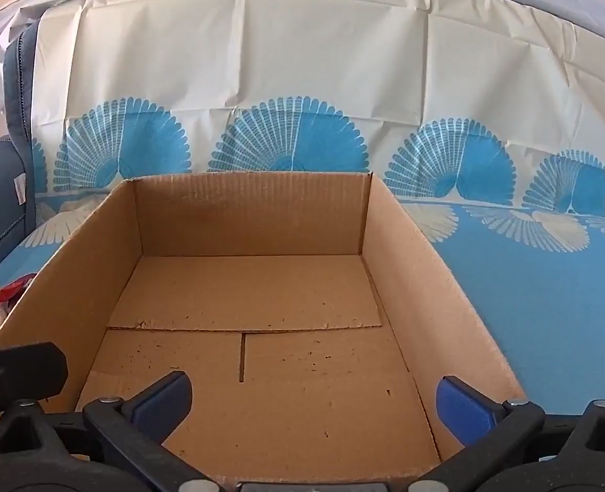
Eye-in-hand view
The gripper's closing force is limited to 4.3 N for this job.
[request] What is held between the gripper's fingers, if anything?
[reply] The gripper isn't holding anything between its fingers.
[request] How much distance lies between the surface at (93, 277) and the surface at (82, 123), point to point, in centimeters?
[reply] Roughly 40.3 centimetres
[request] How far off is the blue patterned cloth seen at (604, 327) from the surface at (352, 456), in centimeters?
[reply] Roughly 38.0 centimetres
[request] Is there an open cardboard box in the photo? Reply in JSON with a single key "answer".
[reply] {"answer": "yes"}
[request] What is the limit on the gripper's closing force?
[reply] The closing force is limited to 4.3 N.
[request] Looking at this photo, what's the depth of the surface at (82, 123), in centimeters?
[reply] Roughly 57.3 centimetres
[request] Could you estimate how far the surface at (331, 328) is from the camera, in centimeters?
[reply] Roughly 34.4 centimetres
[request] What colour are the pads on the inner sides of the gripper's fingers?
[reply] The pads on the gripper's fingers are dark blue.
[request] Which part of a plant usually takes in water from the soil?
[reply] The roots usually take in water from the soil.
